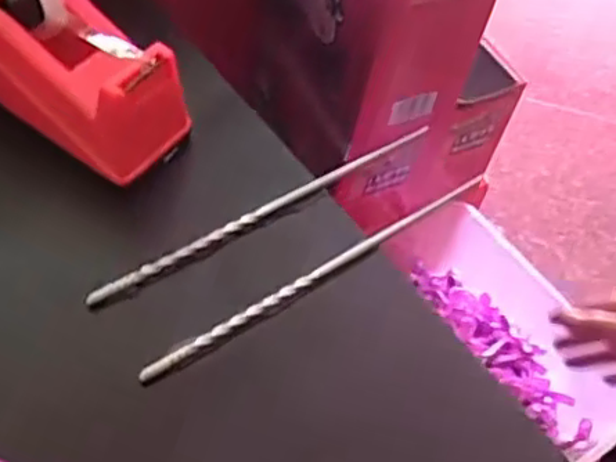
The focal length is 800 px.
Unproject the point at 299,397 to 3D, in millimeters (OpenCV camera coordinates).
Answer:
(-5, 91, 434)

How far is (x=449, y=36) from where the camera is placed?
0.627 m

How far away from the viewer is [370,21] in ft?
1.979

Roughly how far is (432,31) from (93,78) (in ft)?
1.002

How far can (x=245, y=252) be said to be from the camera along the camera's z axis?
0.437 m

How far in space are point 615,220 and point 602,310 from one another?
1.013m

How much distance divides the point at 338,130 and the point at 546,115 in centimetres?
117.8

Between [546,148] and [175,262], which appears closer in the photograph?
[175,262]

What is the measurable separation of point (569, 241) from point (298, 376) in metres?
1.208

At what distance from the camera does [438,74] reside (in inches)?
26.06

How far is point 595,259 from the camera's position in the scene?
1504 millimetres

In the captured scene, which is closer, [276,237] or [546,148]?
[276,237]

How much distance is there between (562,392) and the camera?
0.897 meters

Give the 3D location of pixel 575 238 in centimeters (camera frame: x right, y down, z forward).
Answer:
(50.6, 1.5, 153.6)

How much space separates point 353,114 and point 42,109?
12.50 inches

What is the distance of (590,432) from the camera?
2.923ft

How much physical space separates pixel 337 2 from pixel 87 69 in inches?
10.64

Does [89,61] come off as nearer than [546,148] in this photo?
Yes

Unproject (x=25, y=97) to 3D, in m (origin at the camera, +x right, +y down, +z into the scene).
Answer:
(-0.155, -0.073, 0.430)

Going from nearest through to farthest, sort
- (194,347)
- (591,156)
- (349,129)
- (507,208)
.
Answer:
(194,347)
(349,129)
(507,208)
(591,156)

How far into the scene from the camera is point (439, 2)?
58.9 cm

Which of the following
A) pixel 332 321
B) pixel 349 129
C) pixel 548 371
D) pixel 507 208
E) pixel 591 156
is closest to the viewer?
pixel 332 321

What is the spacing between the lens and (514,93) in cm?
81.0
